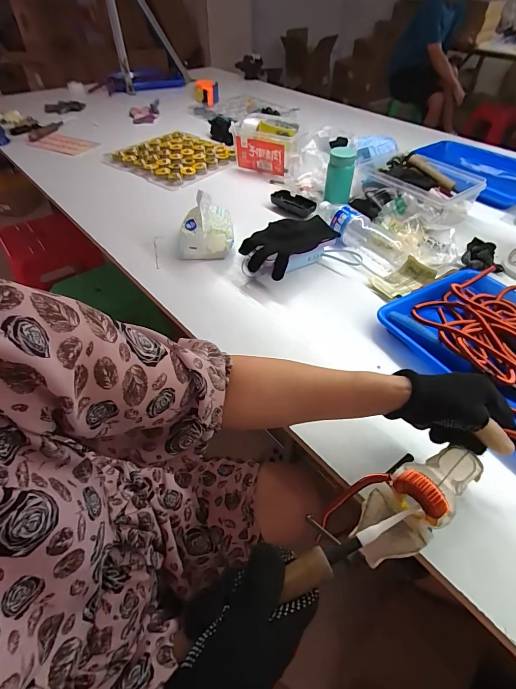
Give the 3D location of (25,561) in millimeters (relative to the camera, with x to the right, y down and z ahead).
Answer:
(-141, 132, 212)

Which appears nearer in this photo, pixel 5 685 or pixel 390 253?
pixel 5 685

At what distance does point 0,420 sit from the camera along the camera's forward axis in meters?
0.189

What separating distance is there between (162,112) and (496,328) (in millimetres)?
1319

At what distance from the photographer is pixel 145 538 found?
1.356 ft

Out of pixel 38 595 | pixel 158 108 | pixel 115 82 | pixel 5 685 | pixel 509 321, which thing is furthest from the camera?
pixel 115 82

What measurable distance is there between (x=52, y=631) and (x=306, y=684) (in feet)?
2.215

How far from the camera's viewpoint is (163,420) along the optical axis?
0.305 meters

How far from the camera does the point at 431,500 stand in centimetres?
25.8

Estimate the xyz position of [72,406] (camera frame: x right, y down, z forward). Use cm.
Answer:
(-11.3, 3.8, 21.2)

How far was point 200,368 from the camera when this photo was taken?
0.998ft

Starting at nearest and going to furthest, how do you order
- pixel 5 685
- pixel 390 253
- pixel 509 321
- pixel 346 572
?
pixel 5 685 → pixel 509 321 → pixel 390 253 → pixel 346 572

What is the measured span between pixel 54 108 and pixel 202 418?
1.487m

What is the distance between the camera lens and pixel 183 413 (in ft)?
1.053

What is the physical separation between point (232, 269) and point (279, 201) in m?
0.283

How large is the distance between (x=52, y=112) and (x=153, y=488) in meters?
1.419

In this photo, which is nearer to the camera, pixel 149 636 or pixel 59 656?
pixel 59 656

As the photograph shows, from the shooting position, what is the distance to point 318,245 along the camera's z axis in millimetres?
638

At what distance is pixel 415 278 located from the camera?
2.100 feet

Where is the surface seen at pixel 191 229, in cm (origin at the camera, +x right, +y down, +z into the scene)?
(-12.4, -21.6, 65.5)

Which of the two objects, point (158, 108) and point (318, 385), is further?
point (158, 108)

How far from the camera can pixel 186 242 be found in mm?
655

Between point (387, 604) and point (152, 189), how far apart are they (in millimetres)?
1128
